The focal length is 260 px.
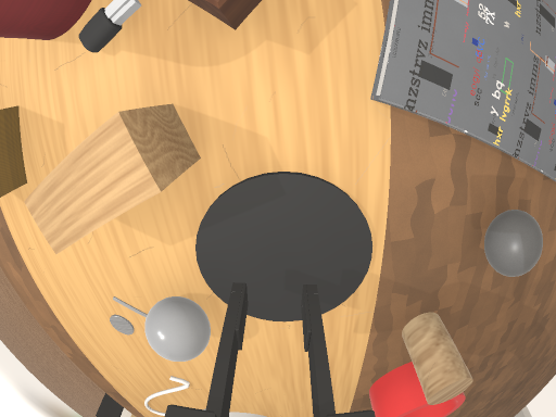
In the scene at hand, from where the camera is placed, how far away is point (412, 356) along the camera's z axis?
15.5 centimetres

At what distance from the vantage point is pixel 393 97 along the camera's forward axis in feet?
0.325

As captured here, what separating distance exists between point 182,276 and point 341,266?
9.7 cm

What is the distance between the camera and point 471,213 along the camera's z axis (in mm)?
135

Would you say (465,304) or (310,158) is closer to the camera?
(310,158)

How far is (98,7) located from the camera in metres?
0.089

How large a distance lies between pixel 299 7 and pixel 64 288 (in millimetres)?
264

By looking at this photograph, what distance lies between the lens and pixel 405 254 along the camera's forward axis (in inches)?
5.80

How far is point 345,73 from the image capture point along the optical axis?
0.108 metres

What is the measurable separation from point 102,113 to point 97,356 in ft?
0.853

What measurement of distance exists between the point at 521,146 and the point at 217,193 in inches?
6.93

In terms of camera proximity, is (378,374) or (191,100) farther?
(378,374)

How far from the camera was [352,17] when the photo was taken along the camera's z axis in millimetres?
96

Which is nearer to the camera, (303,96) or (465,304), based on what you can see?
(303,96)

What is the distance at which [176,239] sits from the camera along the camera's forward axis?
0.145 m

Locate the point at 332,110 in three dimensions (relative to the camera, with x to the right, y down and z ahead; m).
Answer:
(0.025, -0.046, 0.115)

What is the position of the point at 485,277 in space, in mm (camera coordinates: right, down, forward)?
(163, 54, 157)
